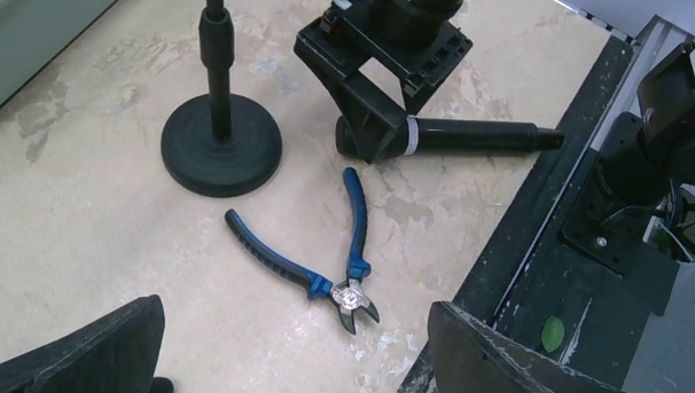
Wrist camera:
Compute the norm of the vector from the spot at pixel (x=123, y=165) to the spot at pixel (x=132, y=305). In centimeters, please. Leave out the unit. 33.9
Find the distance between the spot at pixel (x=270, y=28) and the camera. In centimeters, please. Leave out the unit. 55.0
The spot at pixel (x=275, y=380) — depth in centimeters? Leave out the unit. 36.4
